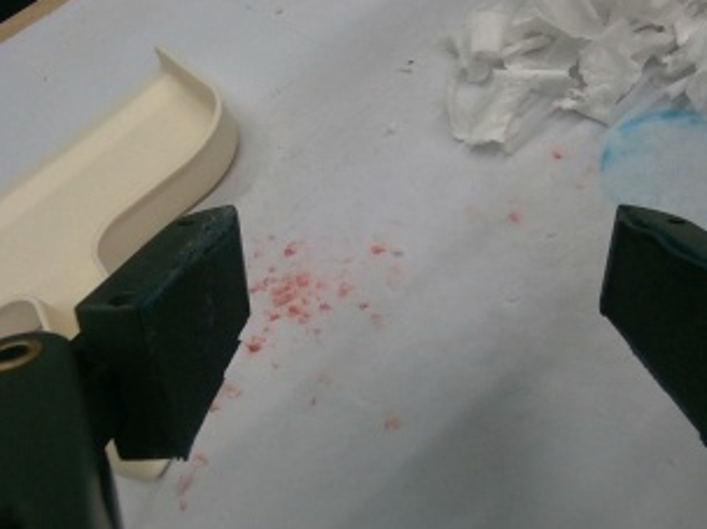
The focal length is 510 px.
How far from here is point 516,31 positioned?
201 mm

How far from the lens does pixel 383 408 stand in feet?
0.450

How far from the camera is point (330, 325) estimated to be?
0.514ft

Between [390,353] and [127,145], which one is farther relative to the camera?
[127,145]

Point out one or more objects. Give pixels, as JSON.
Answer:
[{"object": "blue ring", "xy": [680, 166]}]

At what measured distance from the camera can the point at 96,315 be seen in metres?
0.071

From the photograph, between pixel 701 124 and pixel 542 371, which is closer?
pixel 542 371

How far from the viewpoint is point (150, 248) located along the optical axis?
3.49 inches

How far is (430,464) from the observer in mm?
125

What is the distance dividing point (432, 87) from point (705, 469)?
15.9cm

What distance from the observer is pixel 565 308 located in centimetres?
13.6

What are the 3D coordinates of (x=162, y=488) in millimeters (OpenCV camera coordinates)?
(-53, 63, 145)

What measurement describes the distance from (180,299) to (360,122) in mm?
141

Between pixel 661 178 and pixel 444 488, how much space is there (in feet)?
0.369

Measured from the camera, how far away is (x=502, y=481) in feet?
0.387

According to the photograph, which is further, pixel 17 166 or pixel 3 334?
pixel 17 166

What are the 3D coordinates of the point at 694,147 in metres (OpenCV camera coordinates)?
(0.107, -0.037, 0.150)

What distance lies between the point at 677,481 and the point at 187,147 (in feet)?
0.696
